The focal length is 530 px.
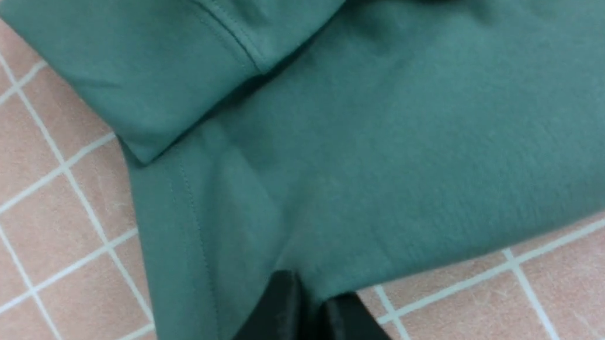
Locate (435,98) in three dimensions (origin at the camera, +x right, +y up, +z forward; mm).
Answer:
(40, 22, 161)

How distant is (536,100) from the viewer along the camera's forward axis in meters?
0.148

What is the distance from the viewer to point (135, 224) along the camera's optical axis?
0.733 feet

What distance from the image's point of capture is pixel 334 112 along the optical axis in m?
0.181

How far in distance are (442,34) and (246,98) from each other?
0.236 feet

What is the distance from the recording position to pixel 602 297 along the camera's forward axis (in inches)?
7.33

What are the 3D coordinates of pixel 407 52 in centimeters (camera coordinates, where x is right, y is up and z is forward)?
(3.4, 3.8, 17.1)

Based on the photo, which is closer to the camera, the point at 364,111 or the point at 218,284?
the point at 364,111

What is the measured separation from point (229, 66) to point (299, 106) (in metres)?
0.028

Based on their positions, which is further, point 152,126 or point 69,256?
point 69,256

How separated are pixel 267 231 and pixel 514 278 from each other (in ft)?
0.299

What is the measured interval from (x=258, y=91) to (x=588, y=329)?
0.145m

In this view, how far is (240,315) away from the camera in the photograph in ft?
0.645

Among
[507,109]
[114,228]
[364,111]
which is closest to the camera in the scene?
[507,109]

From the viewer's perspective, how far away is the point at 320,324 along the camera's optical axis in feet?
0.328

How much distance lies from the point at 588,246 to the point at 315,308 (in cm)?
12.7

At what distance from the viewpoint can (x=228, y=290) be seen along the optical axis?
0.637 feet

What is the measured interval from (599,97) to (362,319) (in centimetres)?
9.9

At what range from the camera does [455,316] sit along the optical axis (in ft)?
0.652

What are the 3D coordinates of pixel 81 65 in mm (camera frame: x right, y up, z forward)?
(-78, 37, 186)

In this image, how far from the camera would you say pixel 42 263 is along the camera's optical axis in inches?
9.37

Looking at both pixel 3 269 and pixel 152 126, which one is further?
pixel 3 269

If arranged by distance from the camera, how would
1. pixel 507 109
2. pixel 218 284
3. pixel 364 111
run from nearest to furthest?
1. pixel 507 109
2. pixel 364 111
3. pixel 218 284
